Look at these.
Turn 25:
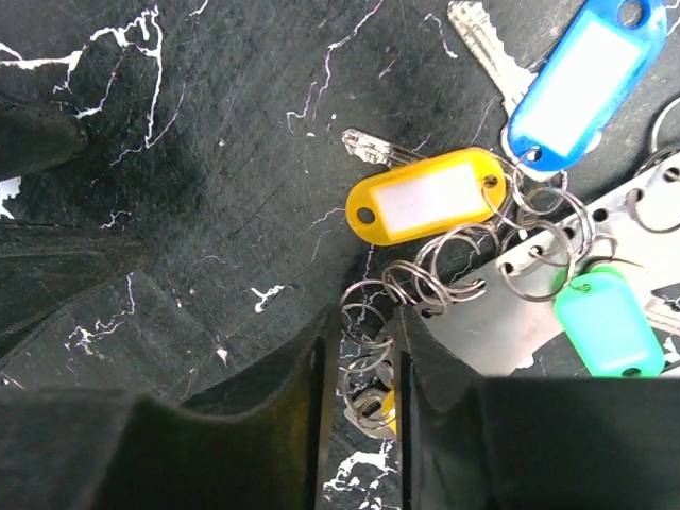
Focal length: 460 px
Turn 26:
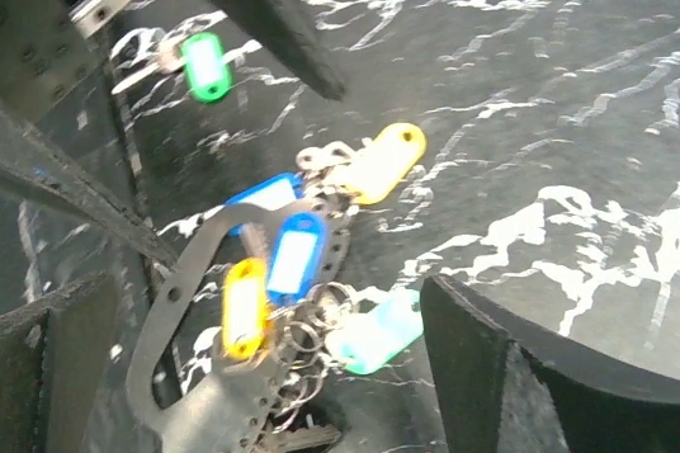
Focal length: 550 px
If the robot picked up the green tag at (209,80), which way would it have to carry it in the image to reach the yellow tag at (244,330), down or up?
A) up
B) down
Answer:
B) down
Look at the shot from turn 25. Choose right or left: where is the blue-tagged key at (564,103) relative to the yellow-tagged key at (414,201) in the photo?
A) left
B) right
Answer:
B) right
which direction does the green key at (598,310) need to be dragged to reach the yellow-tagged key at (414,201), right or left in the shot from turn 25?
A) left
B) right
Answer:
A) left
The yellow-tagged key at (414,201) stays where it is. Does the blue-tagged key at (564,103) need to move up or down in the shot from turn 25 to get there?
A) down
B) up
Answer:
A) down
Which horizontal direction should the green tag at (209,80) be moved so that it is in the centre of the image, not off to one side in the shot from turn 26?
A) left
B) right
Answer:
B) right
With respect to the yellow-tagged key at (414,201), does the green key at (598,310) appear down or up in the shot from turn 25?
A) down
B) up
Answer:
A) down
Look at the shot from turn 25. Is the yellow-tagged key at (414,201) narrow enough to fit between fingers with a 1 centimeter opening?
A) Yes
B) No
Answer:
B) No
